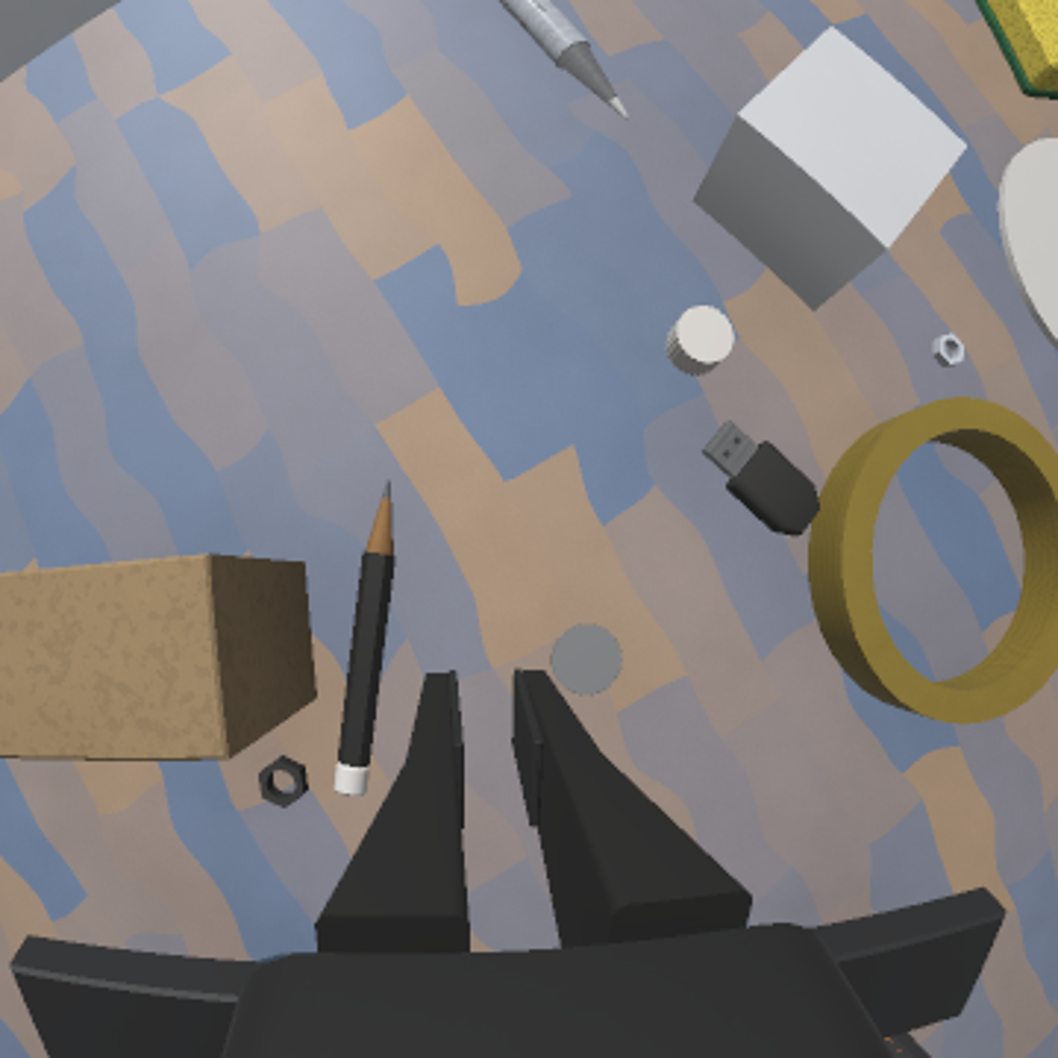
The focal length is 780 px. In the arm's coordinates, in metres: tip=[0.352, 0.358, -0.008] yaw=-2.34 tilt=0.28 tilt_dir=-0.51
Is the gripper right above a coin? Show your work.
Coin: at (586, 659)
Spot straight below the gripper: (485, 664)
Offset right in the image: about 0.028 m
Offset up in the image: about 0.001 m
Image right, in the arm's axes = (cos(yaw), sin(yaw)) = (cos(-2.34), sin(-2.34)) = (-0.696, -0.718)
Image up, in the arm's axes = (-sin(yaw), cos(yaw)) = (0.718, -0.696)
Move = offset right * image right + offset up * image up = 0.028 * (-0.696, -0.718) + 0.001 * (0.718, -0.696) = (-0.019, -0.021) m
Goal = tip + move = (0.352, 0.358) + (-0.019, -0.021) = (0.333, 0.337) m
Length of the move = sqrt((-0.019)^2 + (-0.021)^2) = 0.028 m
Lined up (within 0.02 m)? 0.028 >= 0.02, so no
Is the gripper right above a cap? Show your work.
Cap: at (700, 339)
Spot straight below the gripper: (485, 664)
Offset right in the image: about 0.062 m
Offset up in the image: about 0.090 m
Image right, in the arm's axes = (cos(yaw), sin(yaw)) = (cos(-2.34), sin(-2.34)) = (-0.696, -0.718)
Image up, in the arm's axes = (-sin(yaw), cos(yaw)) = (0.718, -0.696)
Move = offset right * image right + offset up * image up = 0.062 * (-0.696, -0.718) + 0.090 * (0.718, -0.696) = (0.021, -0.107) m
Goal = tip + move = (0.352, 0.358) + (0.021, -0.107) = (0.373, 0.251) m
Length of the move = sqrt(0.021^2 + (-0.107)^2) = 0.109 m
Lined up (within 0.02 m)? 0.109 >= 0.02, so no
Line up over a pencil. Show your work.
Pencil: at (365, 653)
Spot straight below the gripper: (485, 664)
Offset right in the image: about -0.033 m
Offset up in the image: about 0.004 m
Image right, in the arm's axes = (cos(yaw), sin(yaw)) = (cos(-2.34), sin(-2.34)) = (-0.696, -0.718)
Image up, in the arm's axes = (-sin(yaw), cos(yaw)) = (0.718, -0.696)
Move = offset right * image right + offset up * image up = -0.033 * (-0.696, -0.718) + 0.004 * (0.718, -0.696) = (0.026, 0.021) m
Goal = tip + move = (0.352, 0.358) + (0.026, 0.021) = (0.378, 0.379) m
Length of the move = sqrt(0.026^2 + 0.021^2) = 0.033 m
Lined up to begin with (within 0.02 m)? 0.033 >= 0.02, so no
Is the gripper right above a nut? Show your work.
Nut: at (280, 794)
Spot straight below the gripper: (485, 664)
Offset right in the image: about -0.060 m
Offset up in the image: about -0.039 m
Image right, in the arm's axes = (cos(yaw), sin(yaw)) = (cos(-2.34), sin(-2.34)) = (-0.696, -0.718)
Image up, in the arm's axes = (-sin(yaw), cos(yaw)) = (0.718, -0.696)
Move = offset right * image right + offset up * image up = -0.060 * (-0.696, -0.718) + (-0.039) * (0.718, -0.696) = (0.014, 0.070) m
Goal = tip + move = (0.352, 0.358) + (0.014, 0.070) = (0.366, 0.428) m
Length of the move = sqrt(0.014^2 + 0.070^2) = 0.071 m
Lined up (within 0.02 m)? 0.071 >= 0.02, so no
